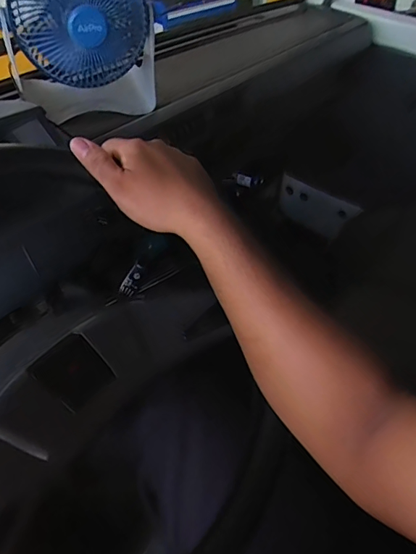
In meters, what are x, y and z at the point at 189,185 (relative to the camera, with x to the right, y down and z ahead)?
(-0.016, -0.080, 0.378)

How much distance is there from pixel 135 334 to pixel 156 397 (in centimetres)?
24.5

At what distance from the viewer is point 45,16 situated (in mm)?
592

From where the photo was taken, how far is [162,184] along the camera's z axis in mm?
372

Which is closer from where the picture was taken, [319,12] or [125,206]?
[125,206]

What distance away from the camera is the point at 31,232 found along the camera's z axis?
60.1 cm

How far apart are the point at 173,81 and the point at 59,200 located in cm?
82.4

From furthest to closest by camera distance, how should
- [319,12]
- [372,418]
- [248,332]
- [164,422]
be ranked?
[319,12] → [164,422] → [248,332] → [372,418]

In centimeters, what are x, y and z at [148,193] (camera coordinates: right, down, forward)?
(-5.1, -7.1, 37.4)

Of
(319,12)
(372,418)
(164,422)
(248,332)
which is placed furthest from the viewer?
(319,12)

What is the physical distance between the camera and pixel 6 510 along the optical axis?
31.5cm

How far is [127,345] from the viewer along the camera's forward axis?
1.296ft

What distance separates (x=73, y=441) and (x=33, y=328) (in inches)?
5.08

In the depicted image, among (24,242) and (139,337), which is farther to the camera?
(24,242)

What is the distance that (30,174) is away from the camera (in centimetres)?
58.1

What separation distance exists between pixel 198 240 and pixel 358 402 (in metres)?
0.185

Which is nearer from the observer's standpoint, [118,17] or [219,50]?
[118,17]

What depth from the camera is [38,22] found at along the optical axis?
23.29 inches

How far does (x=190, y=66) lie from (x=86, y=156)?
99.2 cm

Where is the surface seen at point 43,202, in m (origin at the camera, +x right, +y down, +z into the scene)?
(-0.220, -0.101, 0.600)

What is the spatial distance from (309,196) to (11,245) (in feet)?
3.955

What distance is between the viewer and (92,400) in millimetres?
366

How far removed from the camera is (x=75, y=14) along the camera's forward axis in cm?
55.1
